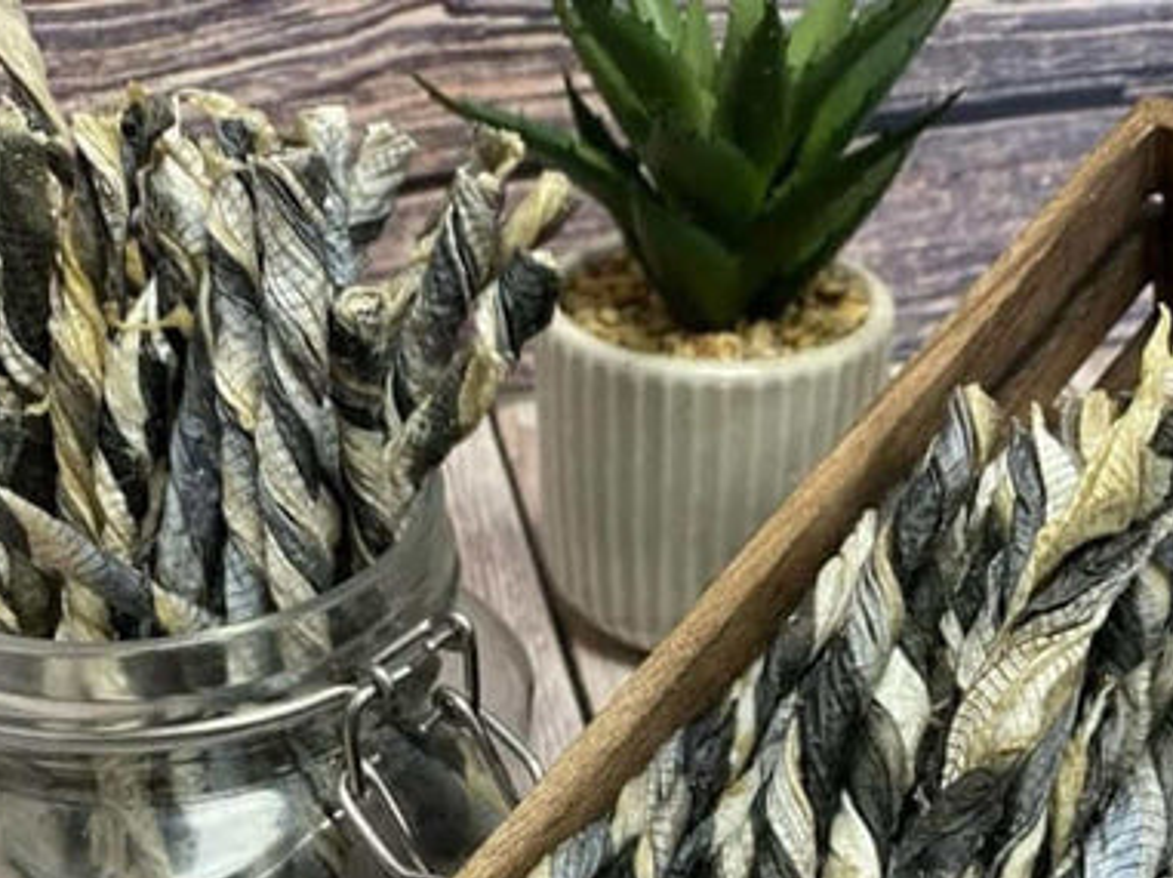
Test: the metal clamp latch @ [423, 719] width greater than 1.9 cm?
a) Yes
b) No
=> a
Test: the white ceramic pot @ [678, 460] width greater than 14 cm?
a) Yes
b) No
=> b
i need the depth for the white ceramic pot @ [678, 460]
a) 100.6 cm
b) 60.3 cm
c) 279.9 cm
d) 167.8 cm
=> b
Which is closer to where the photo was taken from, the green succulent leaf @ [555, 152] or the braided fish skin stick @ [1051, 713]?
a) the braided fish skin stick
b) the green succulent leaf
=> a
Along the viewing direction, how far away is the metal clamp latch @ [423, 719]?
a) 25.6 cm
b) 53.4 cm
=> b
